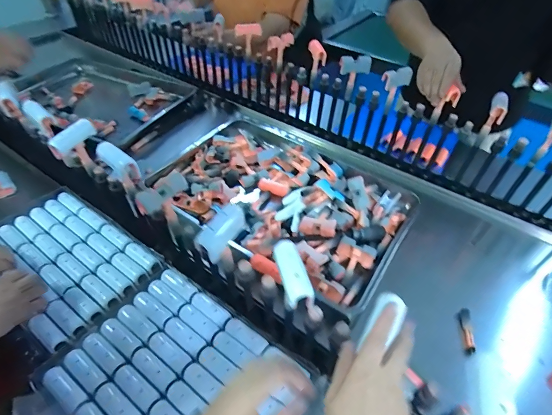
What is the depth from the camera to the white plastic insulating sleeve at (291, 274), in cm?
38.4
